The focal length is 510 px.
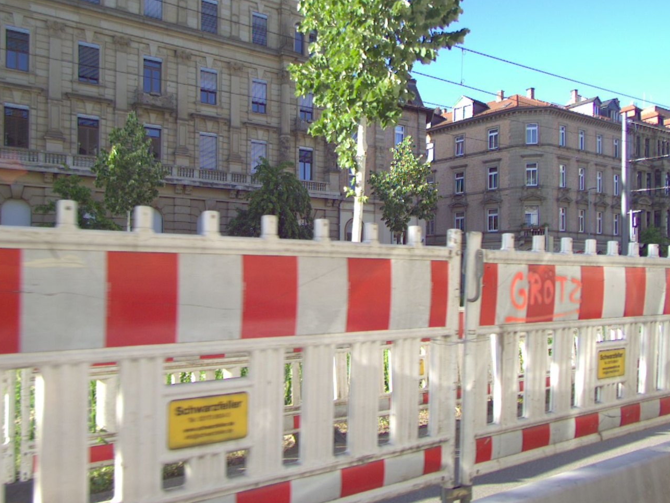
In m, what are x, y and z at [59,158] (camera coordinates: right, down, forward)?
(-11.92, -3.85, 21.15)

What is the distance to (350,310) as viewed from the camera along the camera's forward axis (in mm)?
1777

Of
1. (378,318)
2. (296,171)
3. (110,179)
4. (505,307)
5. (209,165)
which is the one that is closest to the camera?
(378,318)

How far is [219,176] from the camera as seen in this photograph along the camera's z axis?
2944 centimetres

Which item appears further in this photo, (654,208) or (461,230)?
(654,208)

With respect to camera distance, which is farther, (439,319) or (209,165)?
(209,165)

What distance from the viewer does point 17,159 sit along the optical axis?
913 inches

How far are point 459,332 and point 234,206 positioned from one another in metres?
22.9

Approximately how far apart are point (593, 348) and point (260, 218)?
820 inches

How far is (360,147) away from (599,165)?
55.3 meters

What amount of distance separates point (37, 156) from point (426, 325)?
87.7 feet

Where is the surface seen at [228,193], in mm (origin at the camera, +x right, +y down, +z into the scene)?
(-6374, -3334, 30137)

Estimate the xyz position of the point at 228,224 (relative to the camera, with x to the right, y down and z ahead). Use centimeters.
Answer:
(-638, -153, 3008)

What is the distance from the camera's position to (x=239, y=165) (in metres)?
31.0

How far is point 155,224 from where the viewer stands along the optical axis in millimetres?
28009

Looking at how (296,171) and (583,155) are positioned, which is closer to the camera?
(296,171)

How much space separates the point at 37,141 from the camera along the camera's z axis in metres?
24.5

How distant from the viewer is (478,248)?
51044mm

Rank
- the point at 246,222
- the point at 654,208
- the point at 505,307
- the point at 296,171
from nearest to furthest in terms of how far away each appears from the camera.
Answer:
the point at 505,307 → the point at 246,222 → the point at 296,171 → the point at 654,208

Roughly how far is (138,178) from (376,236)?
2518 centimetres

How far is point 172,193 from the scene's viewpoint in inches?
1113

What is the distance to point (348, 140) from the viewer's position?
573 centimetres

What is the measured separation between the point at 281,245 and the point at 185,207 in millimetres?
6355
